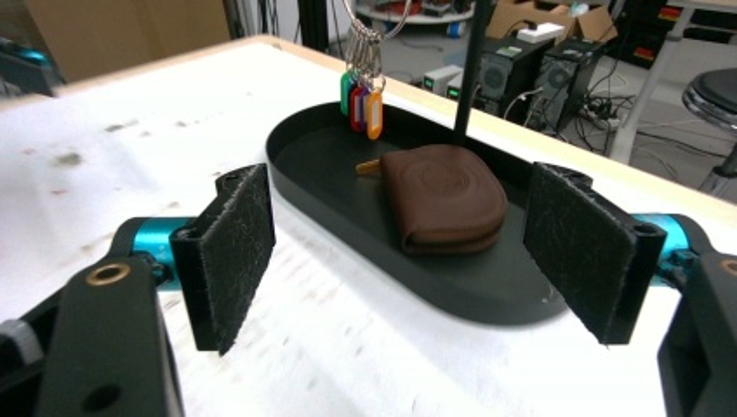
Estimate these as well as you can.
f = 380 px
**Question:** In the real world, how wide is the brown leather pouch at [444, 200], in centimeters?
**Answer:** 8.6

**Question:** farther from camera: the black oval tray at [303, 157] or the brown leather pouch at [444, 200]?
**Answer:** black oval tray

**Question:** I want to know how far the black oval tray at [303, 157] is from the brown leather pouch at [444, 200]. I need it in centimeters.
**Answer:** 15.7

